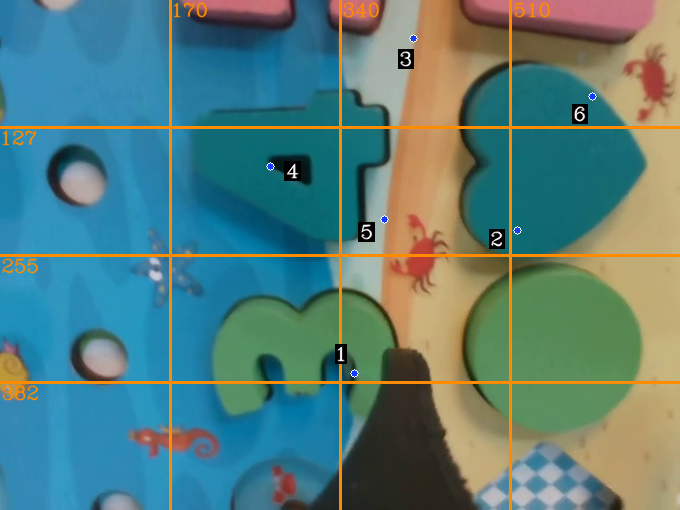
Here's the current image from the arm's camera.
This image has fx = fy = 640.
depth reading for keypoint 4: 12.5cm
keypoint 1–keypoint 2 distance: 4.4cm
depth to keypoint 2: 12.6cm
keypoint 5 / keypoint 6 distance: 4.5cm
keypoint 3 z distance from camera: 12.7cm
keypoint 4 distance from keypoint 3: 3.8cm
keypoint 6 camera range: 12.2cm
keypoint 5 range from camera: 13.3cm
